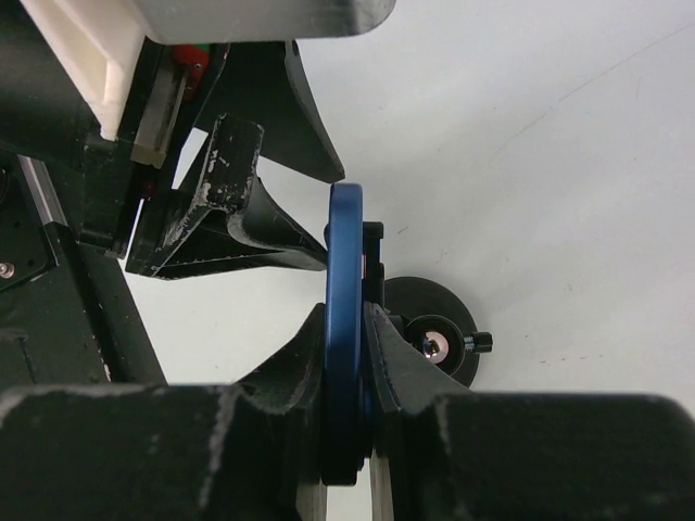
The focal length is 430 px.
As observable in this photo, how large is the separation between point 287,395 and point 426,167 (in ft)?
1.088

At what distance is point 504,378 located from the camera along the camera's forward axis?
33.8cm

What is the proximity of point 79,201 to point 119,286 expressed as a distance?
3.77 inches

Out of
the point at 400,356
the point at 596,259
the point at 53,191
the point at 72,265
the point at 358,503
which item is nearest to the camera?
the point at 400,356

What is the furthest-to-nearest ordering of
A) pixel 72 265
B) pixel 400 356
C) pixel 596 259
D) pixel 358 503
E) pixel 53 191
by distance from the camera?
pixel 53 191 > pixel 72 265 > pixel 596 259 > pixel 358 503 > pixel 400 356

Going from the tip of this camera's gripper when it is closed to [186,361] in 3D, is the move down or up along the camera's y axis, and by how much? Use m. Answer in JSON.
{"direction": "down", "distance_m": 0.066}

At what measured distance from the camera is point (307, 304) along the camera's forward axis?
359 millimetres

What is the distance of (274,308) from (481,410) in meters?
0.336

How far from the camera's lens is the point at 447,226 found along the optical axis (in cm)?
36.5

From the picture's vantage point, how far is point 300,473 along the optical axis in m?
0.060

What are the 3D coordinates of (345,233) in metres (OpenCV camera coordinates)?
(-0.002, -0.007, 0.103)

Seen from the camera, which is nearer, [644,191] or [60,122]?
[60,122]

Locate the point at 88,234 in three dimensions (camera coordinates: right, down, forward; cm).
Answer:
(-9.3, -1.0, 14.8)

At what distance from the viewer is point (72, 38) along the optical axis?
3.30 inches

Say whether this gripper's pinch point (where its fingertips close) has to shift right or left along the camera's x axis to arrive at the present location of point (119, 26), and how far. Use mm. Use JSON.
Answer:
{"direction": "left", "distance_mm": 46}

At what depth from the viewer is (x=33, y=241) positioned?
375 millimetres

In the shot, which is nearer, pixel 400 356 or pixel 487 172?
pixel 400 356

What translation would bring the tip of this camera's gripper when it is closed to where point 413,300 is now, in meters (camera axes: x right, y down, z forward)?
(0.050, 0.013, 0.194)

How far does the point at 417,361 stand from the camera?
9.2cm

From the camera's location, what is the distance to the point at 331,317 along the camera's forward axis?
0.319 feet

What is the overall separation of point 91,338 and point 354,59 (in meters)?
0.345

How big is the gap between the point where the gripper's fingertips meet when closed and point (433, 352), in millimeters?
55

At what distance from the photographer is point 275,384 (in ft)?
0.258

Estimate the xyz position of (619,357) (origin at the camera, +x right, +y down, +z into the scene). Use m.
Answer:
(0.214, 0.075, 0.336)

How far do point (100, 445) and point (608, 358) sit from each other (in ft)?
1.256

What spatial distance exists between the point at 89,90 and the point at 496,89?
376mm
